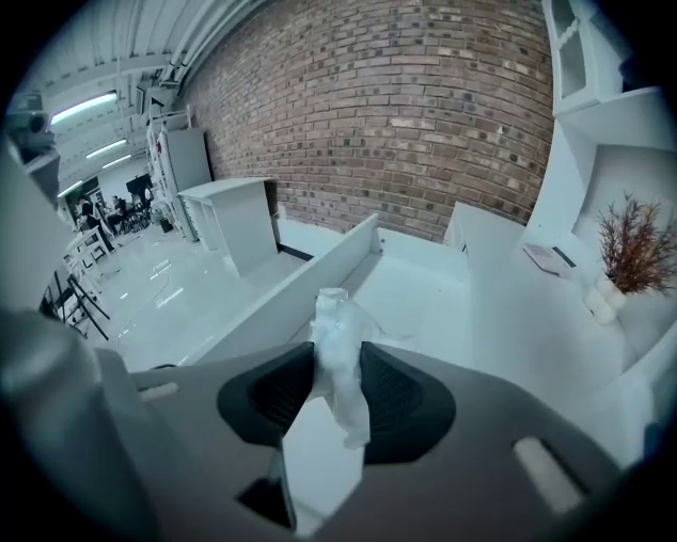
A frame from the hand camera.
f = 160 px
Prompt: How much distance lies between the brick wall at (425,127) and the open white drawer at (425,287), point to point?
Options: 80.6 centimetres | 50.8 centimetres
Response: 80.6 centimetres

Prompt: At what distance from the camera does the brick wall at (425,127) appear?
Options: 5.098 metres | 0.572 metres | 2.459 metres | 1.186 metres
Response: 0.572 metres

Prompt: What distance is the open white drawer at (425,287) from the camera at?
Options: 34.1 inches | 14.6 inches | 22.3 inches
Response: 14.6 inches

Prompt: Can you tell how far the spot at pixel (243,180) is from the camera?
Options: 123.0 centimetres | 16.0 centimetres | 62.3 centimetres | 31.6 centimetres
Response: 123.0 centimetres

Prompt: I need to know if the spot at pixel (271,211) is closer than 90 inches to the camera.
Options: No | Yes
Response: Yes

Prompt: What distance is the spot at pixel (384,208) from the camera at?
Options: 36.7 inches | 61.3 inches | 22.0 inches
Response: 36.7 inches

